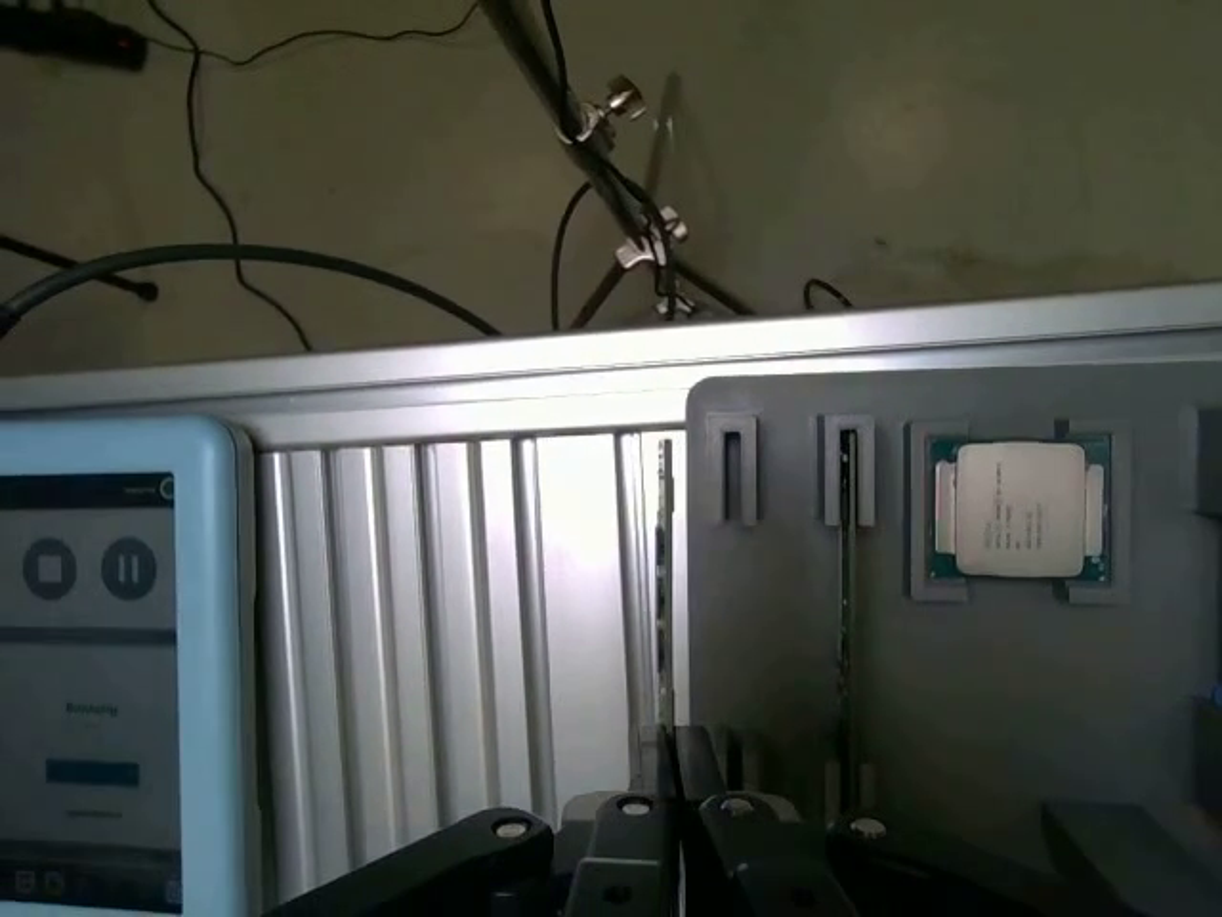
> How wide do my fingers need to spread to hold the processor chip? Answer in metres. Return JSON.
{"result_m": 0.039}
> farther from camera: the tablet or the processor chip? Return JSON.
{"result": "tablet"}
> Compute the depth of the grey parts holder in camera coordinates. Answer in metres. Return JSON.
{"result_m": 0.254}
